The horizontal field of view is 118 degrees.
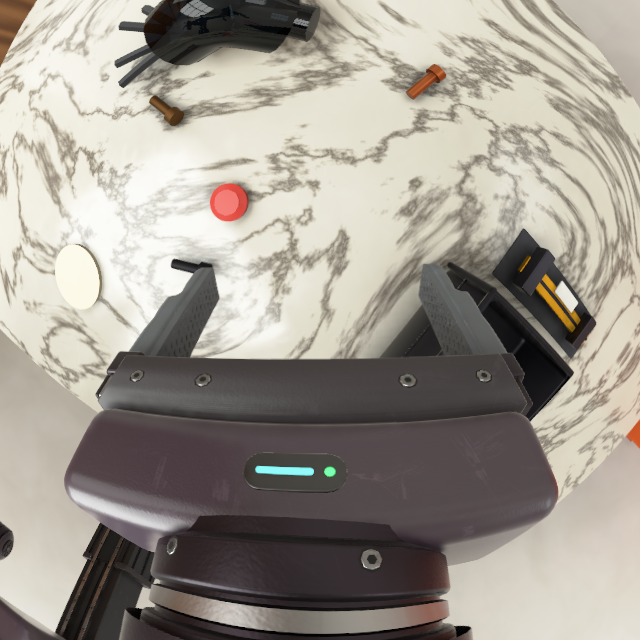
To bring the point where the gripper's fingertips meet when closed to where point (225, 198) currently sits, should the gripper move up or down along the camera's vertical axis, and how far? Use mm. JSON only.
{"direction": "up", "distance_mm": 100}

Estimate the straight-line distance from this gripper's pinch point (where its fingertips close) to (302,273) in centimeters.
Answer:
16.6

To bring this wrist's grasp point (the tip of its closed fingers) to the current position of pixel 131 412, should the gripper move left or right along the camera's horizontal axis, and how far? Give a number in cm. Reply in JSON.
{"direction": "left", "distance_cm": 4.5}

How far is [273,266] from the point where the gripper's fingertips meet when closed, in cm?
17.1

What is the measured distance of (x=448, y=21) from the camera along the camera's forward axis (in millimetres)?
208

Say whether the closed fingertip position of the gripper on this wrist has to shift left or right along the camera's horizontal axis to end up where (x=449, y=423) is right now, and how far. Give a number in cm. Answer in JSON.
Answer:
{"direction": "right", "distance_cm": 2.9}

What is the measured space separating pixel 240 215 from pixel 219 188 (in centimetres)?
3.6

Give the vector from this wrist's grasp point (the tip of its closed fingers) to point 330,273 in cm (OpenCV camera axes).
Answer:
(1.3, -2.8, 16.3)

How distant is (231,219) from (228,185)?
35mm

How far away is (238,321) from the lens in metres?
0.347

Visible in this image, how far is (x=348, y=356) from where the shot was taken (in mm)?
362

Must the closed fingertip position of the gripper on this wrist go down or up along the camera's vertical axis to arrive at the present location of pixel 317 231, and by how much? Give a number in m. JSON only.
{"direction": "up", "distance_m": 0.069}

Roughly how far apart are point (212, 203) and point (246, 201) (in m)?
0.036

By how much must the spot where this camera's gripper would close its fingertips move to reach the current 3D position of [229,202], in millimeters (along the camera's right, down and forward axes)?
(-88, -96, 121)

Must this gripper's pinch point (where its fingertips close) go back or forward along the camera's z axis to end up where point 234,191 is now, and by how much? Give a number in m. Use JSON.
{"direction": "forward", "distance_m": 0.119}

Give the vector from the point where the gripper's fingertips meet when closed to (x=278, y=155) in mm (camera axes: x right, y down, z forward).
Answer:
(-40, -144, 116)

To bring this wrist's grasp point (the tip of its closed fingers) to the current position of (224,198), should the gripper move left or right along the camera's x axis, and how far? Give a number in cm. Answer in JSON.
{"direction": "left", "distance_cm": 9.4}

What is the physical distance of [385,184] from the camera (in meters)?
0.288

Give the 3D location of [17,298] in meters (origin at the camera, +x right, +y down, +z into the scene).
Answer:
(-0.501, -0.036, 0.338)

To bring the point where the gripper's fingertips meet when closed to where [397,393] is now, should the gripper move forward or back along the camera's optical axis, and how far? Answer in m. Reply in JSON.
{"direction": "back", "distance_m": 0.094}
